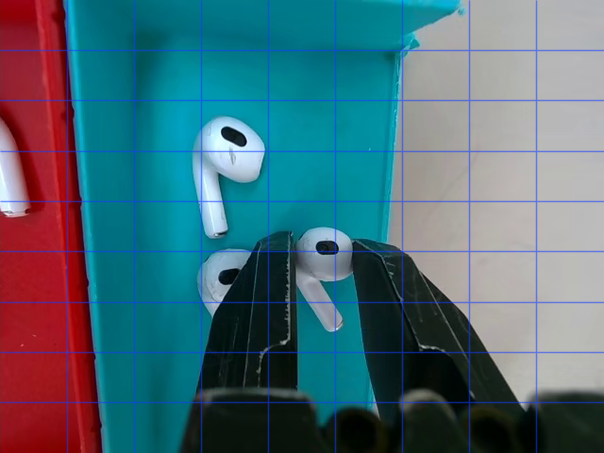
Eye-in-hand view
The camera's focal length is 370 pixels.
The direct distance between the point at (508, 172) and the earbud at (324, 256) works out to 6.6 cm.
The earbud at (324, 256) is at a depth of 10.0 cm.
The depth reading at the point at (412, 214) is 11.5 cm.
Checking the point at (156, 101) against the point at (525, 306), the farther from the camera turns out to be the point at (525, 306).
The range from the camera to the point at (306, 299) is 10.8 cm.
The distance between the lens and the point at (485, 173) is 11.5 cm.
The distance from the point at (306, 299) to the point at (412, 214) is 4.2 cm.
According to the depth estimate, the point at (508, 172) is 11.6 cm from the camera.
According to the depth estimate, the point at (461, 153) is 11.3 cm from the camera.
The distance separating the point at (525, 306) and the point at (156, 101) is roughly 13.3 cm.
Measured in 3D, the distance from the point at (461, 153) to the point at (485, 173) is 1.1 cm.
